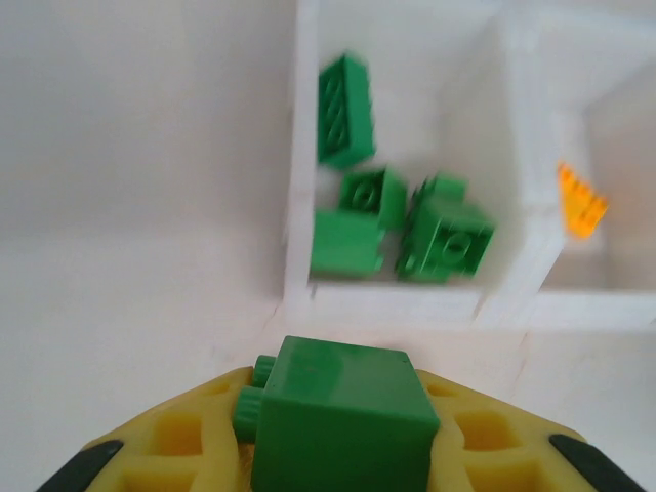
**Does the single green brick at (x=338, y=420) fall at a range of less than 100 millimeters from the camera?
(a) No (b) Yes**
b

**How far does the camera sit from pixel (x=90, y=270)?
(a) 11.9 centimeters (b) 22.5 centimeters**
b

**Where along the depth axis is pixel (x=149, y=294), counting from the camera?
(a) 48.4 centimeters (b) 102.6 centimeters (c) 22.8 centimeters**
c

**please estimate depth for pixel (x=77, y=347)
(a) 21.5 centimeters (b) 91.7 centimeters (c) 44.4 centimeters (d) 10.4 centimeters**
a

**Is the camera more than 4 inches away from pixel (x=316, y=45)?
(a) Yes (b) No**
a

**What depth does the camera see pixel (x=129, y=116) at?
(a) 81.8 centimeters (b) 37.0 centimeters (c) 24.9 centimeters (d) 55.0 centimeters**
c

